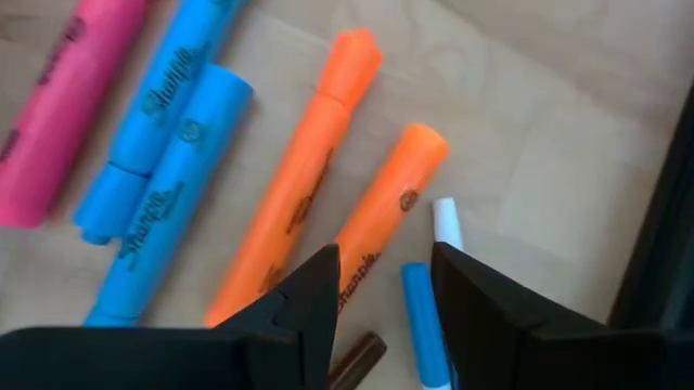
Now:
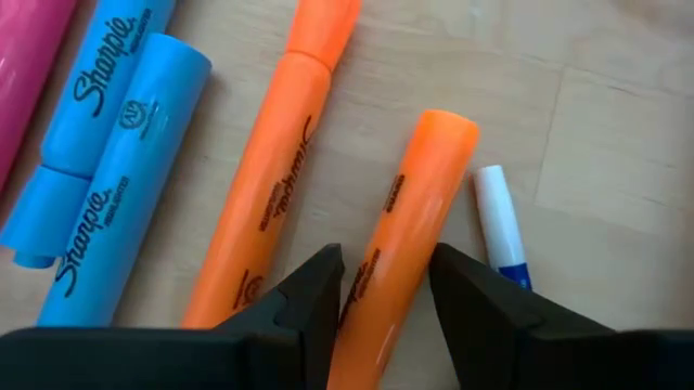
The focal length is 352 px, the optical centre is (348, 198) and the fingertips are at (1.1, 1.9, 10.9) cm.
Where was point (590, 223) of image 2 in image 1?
[533, 251]
